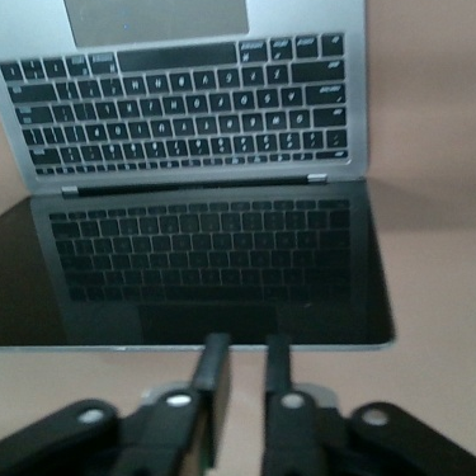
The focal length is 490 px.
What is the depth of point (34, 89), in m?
0.396
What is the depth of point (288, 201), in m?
0.386
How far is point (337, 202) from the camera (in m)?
0.375
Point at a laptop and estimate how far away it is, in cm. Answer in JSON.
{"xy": [173, 51], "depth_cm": 37.3}
